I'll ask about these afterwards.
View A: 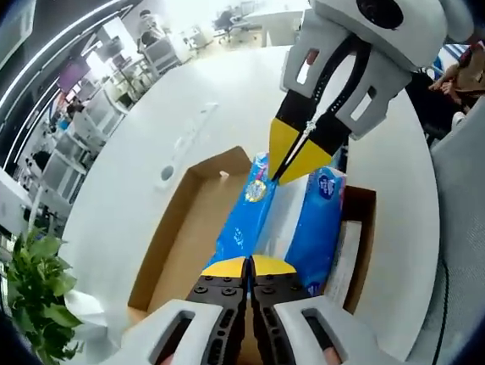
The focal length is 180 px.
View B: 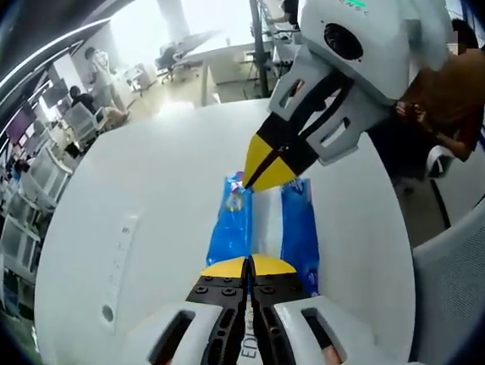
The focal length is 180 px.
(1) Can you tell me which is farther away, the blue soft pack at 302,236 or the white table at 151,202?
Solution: white table
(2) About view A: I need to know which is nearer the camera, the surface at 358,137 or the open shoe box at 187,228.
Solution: surface at 358,137
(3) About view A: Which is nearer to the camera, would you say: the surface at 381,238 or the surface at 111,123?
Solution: surface at 381,238
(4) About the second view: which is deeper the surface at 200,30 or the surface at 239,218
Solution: surface at 200,30
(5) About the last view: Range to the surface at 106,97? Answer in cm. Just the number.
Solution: 196.8
